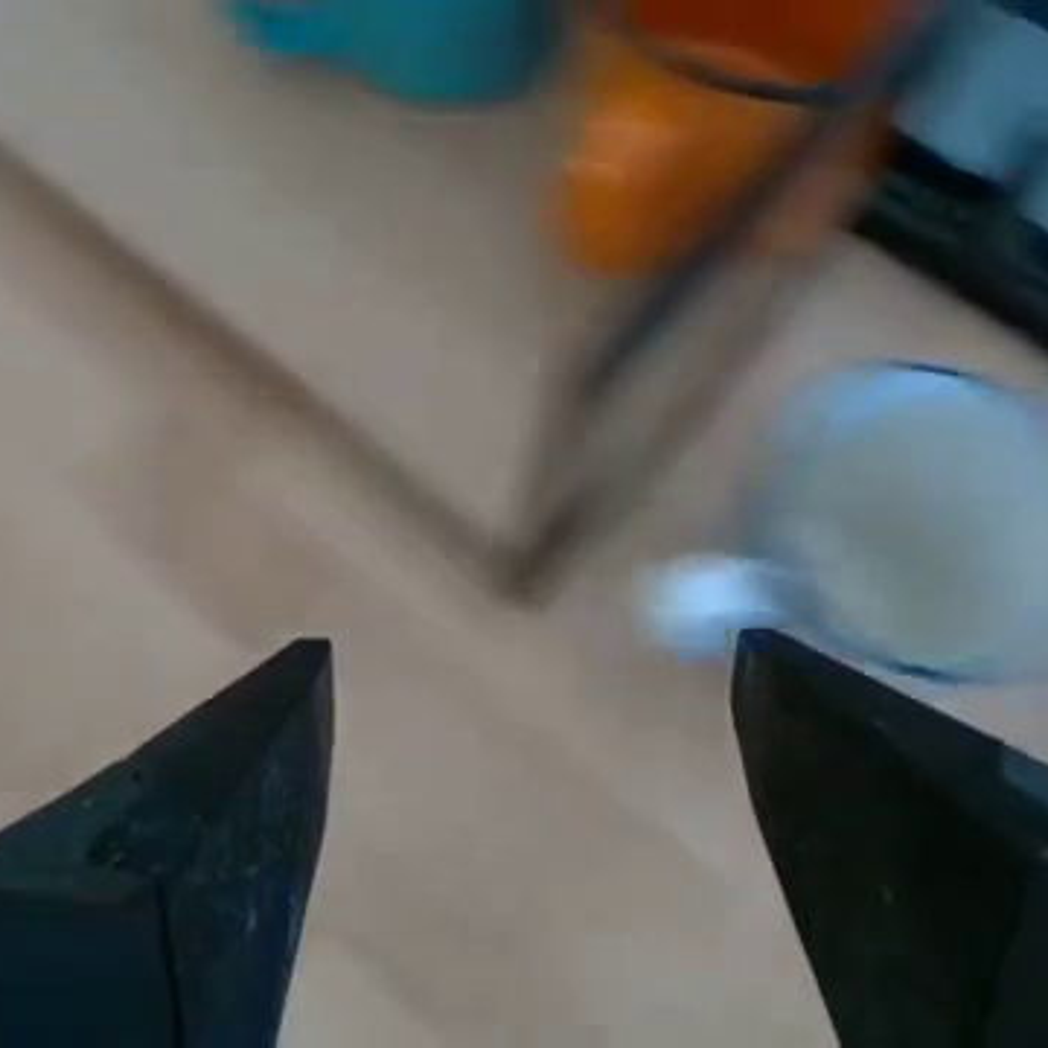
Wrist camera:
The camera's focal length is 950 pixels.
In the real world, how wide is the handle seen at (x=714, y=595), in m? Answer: In reality, the handle seen at (x=714, y=595) is 0.050 meters wide.
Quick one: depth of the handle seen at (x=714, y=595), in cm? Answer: The handle seen at (x=714, y=595) is at a depth of 34.4 centimeters.
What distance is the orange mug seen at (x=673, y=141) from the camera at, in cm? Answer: Along the camera's viewing axis, the orange mug seen at (x=673, y=141) is 28.4 centimeters out.
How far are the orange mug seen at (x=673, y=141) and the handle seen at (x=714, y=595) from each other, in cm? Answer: Going straight from the orange mug seen at (x=673, y=141) to the handle seen at (x=714, y=595) covers 15.6 centimeters.
